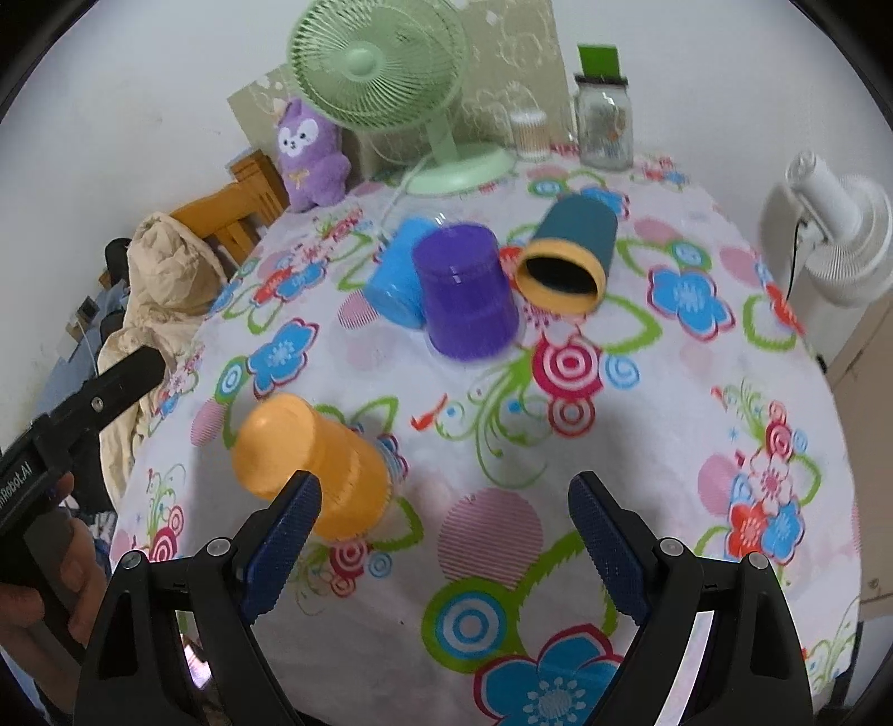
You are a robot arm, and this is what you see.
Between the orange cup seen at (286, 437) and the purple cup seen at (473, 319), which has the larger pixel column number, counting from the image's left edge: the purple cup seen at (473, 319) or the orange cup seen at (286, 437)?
The purple cup.
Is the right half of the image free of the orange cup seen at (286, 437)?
Yes.
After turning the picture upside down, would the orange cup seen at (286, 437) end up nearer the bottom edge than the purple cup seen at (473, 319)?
No.
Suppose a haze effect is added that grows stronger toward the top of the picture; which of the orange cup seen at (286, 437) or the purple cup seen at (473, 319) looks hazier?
The purple cup.
